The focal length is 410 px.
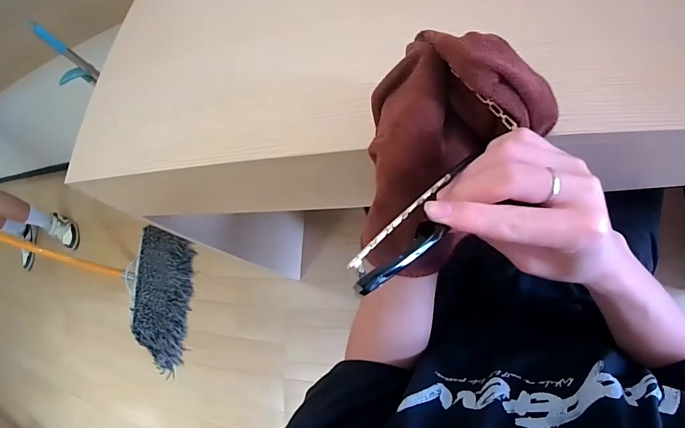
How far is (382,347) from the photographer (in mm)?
359

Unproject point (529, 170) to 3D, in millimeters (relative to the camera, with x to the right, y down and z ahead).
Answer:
(93, -21, 189)

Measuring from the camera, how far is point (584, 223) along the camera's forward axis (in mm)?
173

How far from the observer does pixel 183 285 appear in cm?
126.2

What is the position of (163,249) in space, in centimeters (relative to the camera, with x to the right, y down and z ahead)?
(-62.1, 12.7, 132.0)

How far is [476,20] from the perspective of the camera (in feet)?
1.359

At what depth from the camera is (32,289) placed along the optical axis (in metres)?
1.509

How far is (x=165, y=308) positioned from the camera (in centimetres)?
124.2

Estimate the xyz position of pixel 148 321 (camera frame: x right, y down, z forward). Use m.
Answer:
(-0.656, 0.362, 1.232)

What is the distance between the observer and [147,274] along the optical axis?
1.290 meters

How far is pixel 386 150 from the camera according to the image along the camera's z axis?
275 mm

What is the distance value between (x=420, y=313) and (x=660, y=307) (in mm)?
207

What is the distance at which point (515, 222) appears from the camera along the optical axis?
182mm

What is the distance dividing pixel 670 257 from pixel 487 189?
40.67 inches
